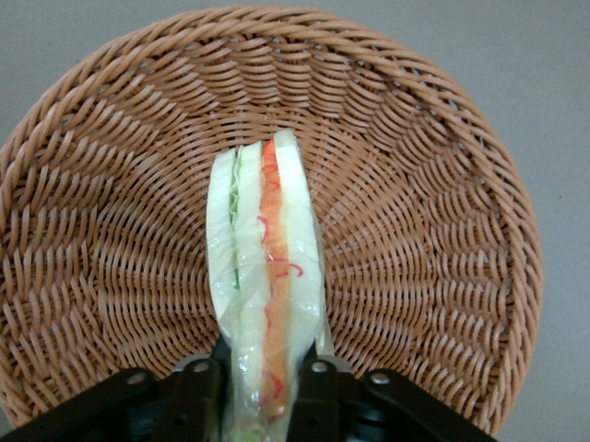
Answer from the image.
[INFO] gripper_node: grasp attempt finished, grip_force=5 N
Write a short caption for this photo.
Gripper holding a wrapped sandwich over a wicker basket

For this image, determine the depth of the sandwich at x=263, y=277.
Approx. 14.1 cm

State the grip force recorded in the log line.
5 N

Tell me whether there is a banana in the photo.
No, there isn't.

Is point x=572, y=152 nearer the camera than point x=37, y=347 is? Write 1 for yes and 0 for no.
0

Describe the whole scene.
A black gripper holds a sandwich in clear plastic wrap over a round, brown woven basket. The sandwich has white bread with green and orange-red layers showing between the slices. The basket rests on a plain grey surface.

